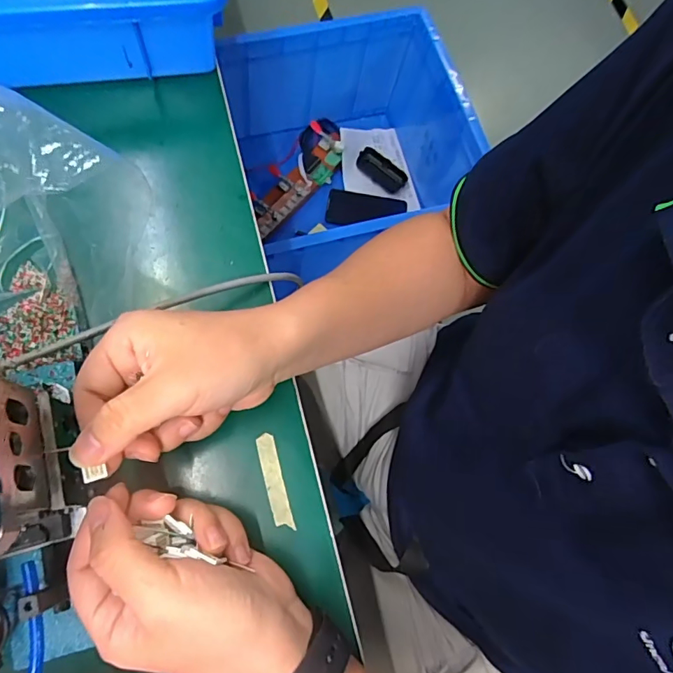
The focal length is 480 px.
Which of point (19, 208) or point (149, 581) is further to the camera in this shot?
point (19, 208)

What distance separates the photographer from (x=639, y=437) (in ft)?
0.72

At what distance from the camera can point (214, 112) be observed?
1.342ft

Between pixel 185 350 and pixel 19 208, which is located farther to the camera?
pixel 19 208

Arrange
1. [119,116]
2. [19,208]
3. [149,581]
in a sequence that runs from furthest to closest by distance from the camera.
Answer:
[119,116], [19,208], [149,581]

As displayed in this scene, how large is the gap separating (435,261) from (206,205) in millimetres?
185

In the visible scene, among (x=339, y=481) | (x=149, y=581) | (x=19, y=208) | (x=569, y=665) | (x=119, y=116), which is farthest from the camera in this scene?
(x=339, y=481)

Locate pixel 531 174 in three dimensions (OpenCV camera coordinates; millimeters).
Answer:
(113, -96, 297)

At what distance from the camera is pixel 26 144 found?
33.2cm

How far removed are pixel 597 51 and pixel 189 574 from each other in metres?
2.21

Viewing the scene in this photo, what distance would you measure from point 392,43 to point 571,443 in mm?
906

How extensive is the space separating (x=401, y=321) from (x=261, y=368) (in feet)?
0.48

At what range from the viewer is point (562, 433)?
0.26m

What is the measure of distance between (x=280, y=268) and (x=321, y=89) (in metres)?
0.47

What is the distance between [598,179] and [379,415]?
1.103 ft

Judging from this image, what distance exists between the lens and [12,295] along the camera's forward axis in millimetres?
324

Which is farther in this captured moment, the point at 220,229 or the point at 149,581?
the point at 220,229

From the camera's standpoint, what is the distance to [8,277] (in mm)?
329

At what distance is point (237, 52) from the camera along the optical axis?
0.81m

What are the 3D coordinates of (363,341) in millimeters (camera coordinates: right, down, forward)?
(17, 4, 354)

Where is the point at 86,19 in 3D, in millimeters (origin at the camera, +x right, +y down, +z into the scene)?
(-180, -226, 327)

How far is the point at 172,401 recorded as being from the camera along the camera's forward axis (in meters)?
0.23

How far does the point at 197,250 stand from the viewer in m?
0.36
